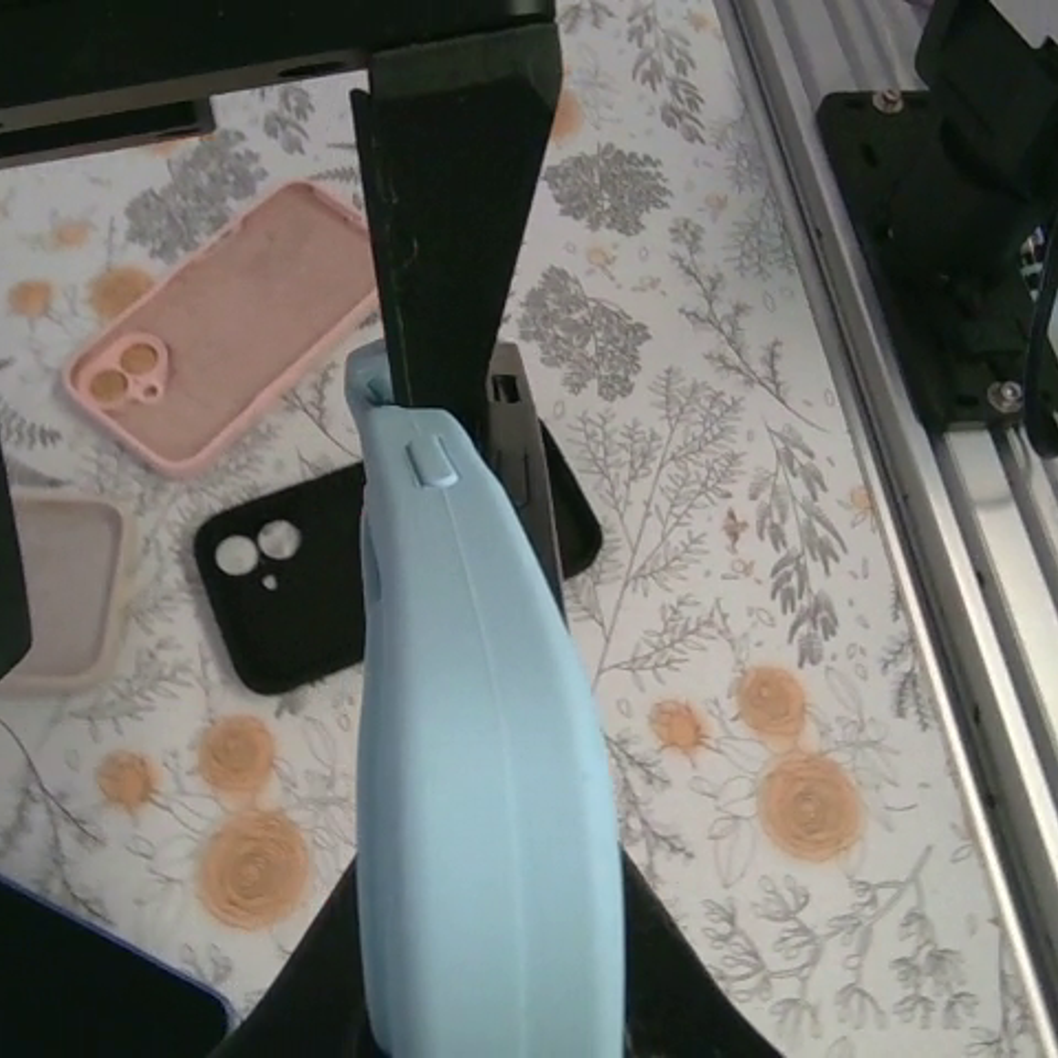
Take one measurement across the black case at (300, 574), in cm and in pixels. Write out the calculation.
Real size ≈ 7.6 cm
Edges: (271, 493), (334, 670)
Size in pixels = √((334 - 271)² + (670 - 493)²) = 188 px
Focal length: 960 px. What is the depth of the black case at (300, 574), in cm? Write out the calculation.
Depth = focal length · real size / size in pixels = 960 · 7.6 / 188 = 38.8 cm
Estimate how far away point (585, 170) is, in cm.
47.6
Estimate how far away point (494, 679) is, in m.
0.067
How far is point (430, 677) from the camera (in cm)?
6.7
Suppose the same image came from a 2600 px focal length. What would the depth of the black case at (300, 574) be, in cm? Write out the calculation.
Depth = focal length · real size / size in pixels = 2600 · 7.6 / 188 = 105.1 cm
